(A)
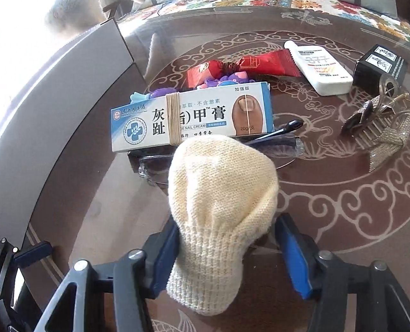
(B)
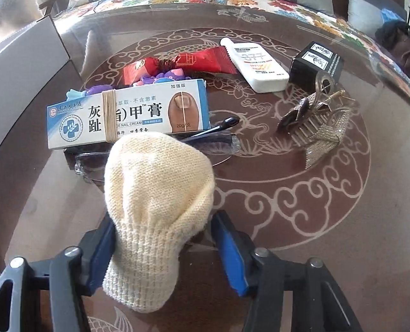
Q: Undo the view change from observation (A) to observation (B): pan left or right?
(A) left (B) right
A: A
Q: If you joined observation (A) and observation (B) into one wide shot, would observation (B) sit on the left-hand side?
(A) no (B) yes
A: A
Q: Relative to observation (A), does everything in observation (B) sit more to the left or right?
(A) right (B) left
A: B
